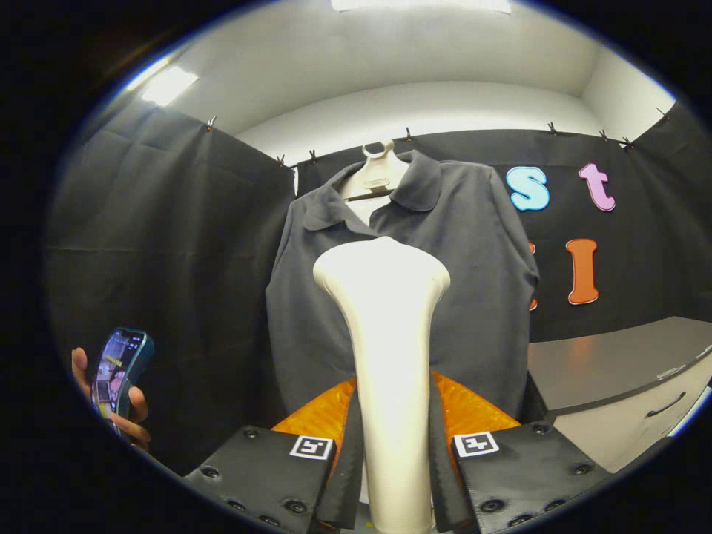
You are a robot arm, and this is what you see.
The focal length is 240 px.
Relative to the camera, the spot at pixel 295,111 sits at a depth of 220.8 centimeters.
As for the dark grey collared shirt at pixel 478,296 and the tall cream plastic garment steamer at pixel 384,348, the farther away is the dark grey collared shirt.
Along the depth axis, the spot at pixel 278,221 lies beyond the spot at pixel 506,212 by 93.8 centimeters.
